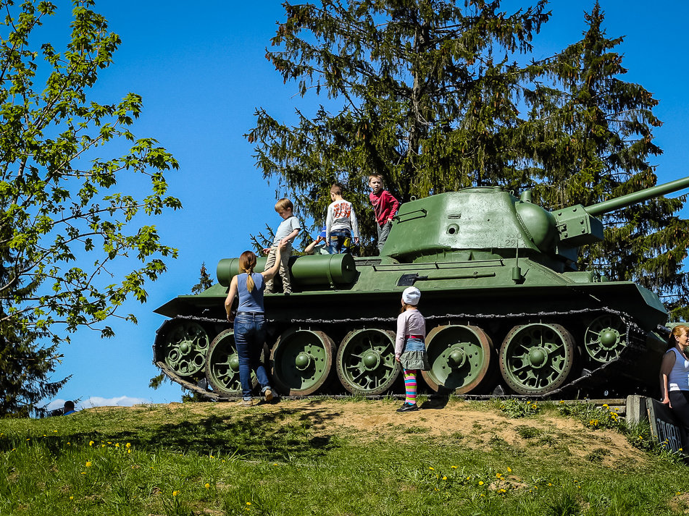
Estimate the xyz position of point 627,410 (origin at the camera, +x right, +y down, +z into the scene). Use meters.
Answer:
(3.53, 1.91, 11.29)

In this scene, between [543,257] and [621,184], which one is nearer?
[543,257]

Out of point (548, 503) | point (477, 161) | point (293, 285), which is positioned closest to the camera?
point (548, 503)

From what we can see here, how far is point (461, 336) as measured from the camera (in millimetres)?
13474

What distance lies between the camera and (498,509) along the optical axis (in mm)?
7593

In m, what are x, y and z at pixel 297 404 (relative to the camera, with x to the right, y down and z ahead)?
(-0.65, 2.03, 12.68)

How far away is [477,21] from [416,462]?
18.3 metres

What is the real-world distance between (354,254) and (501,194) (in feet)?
32.4

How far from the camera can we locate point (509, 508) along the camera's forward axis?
760 centimetres

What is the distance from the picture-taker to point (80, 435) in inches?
418

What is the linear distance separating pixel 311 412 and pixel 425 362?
1.63 meters

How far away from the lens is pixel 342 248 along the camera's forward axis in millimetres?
14520

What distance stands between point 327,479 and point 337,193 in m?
6.61

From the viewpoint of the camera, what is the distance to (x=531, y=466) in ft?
30.5

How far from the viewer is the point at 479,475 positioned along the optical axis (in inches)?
331

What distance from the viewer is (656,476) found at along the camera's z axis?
9.44 m

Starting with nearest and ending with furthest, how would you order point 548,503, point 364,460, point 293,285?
point 548,503 → point 364,460 → point 293,285

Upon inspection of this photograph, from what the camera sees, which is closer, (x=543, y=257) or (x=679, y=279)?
(x=543, y=257)

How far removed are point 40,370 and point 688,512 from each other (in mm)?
17455

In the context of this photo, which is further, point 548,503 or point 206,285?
point 206,285

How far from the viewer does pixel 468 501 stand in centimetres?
782

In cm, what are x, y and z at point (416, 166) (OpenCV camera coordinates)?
(183, -231, 2301)

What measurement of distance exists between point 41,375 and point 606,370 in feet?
47.9
